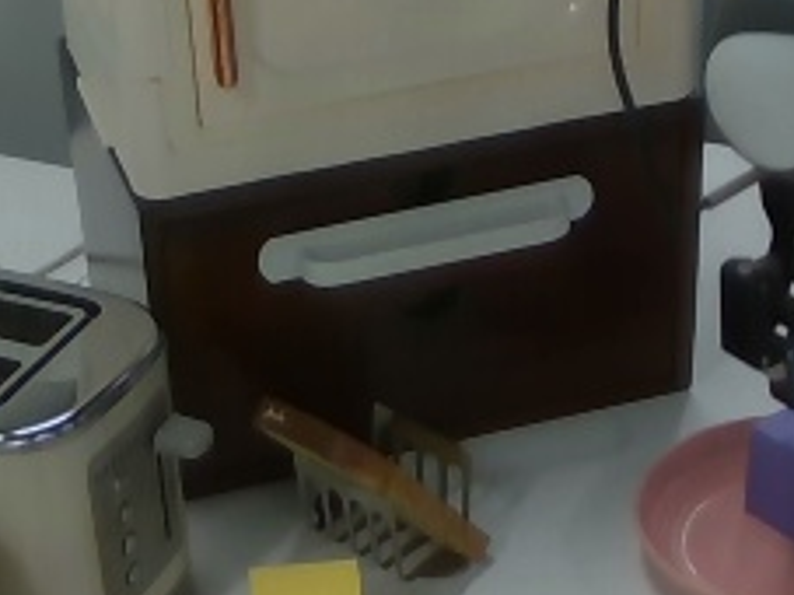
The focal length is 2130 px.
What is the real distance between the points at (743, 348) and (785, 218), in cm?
7.8
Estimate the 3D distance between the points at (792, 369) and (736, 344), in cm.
3.6
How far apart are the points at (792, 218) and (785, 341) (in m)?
0.07
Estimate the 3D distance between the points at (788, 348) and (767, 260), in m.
0.05
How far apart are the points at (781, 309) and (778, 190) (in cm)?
7.7
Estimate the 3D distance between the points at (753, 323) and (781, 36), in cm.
25.5
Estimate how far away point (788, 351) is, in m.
1.16
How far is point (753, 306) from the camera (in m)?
1.13
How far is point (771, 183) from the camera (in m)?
1.12
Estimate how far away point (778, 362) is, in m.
1.17
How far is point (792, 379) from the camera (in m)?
1.18
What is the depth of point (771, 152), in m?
0.95
